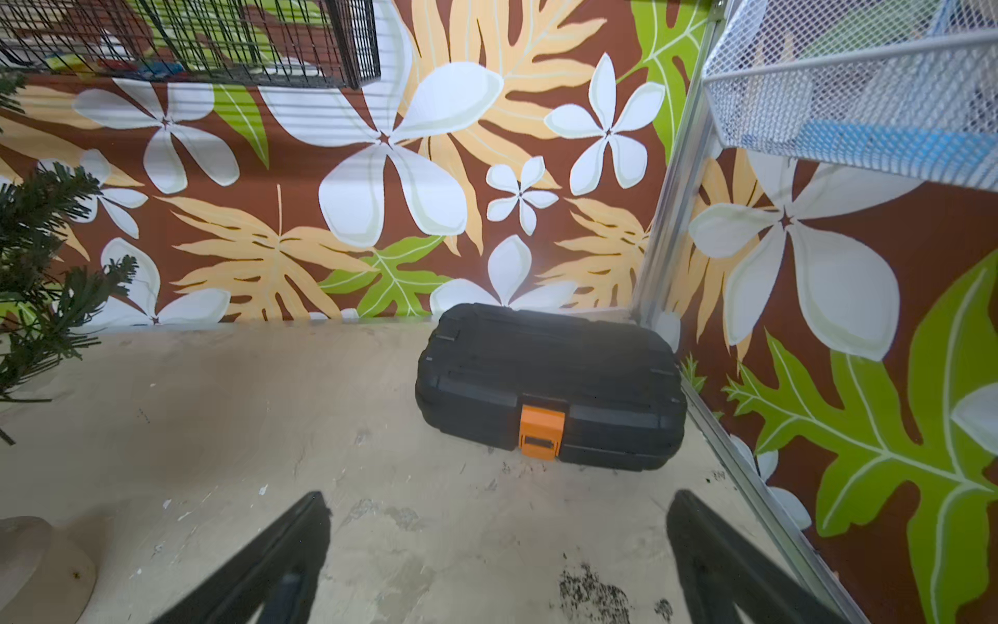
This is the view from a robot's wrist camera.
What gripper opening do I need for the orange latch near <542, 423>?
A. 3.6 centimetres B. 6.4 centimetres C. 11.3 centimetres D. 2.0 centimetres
A
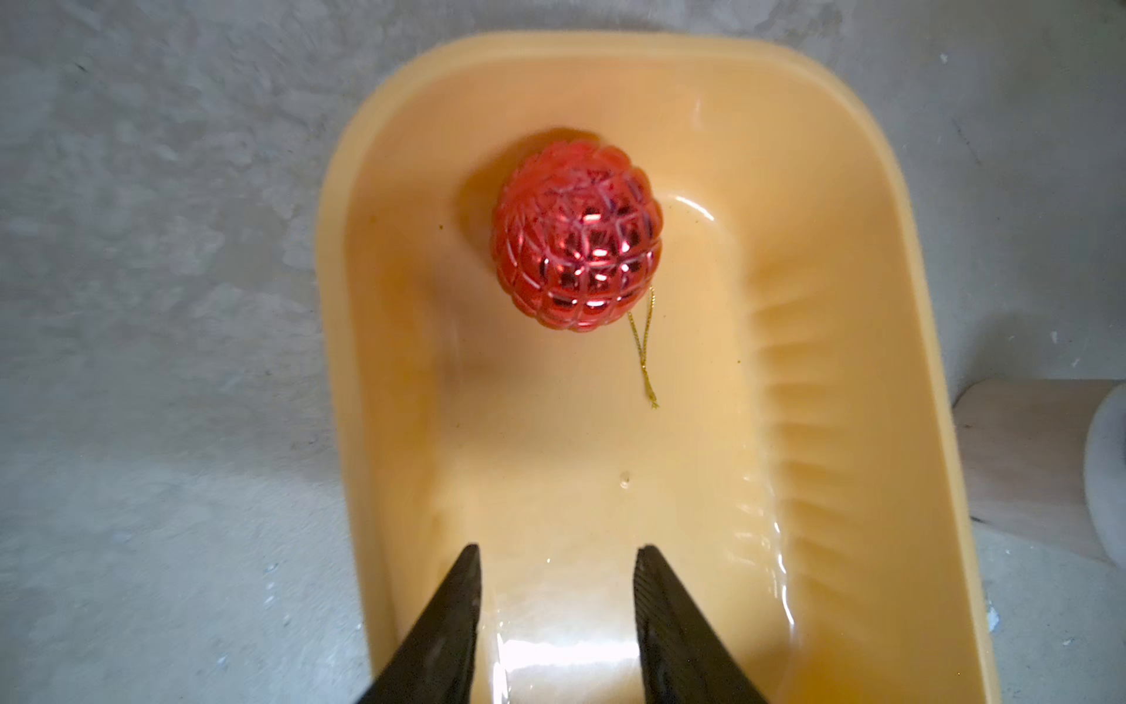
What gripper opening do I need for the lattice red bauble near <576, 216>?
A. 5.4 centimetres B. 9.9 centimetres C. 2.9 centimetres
A
